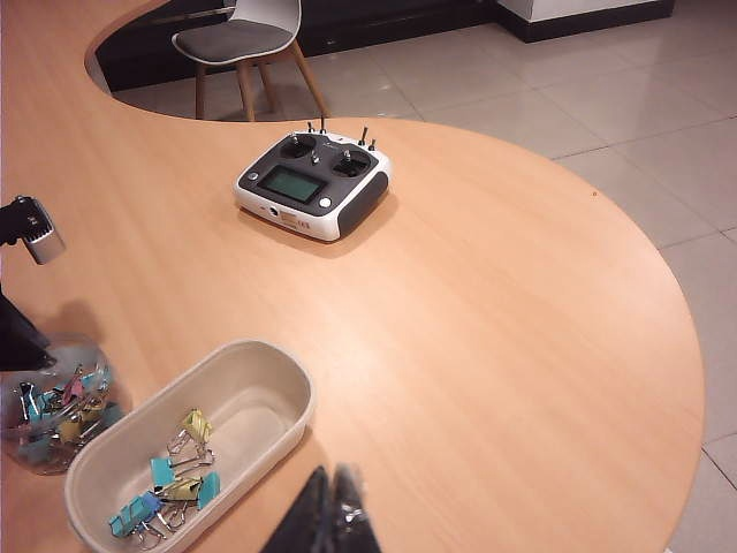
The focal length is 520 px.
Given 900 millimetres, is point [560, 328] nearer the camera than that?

Yes

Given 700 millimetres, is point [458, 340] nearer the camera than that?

Yes

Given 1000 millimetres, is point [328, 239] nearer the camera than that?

Yes

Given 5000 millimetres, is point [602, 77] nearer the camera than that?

Yes

